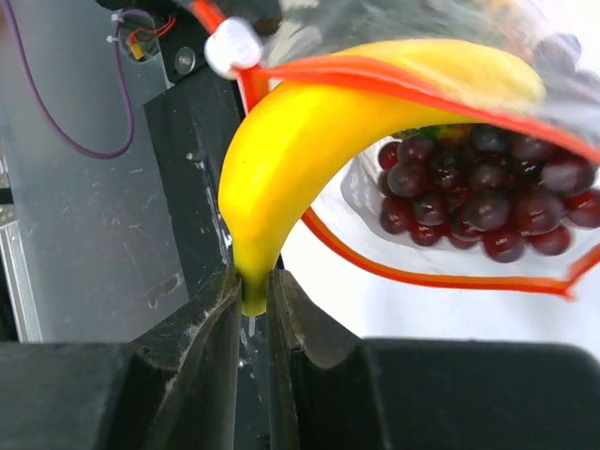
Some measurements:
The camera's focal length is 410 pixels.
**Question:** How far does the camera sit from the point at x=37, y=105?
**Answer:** 60.7 cm

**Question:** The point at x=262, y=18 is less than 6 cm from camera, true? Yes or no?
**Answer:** No

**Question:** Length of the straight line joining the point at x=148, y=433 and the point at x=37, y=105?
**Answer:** 73.0 cm

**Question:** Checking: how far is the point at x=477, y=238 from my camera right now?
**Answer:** 28.6 cm

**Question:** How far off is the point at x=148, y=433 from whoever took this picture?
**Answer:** 3.9 cm

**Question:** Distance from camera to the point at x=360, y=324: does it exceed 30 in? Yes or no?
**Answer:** No

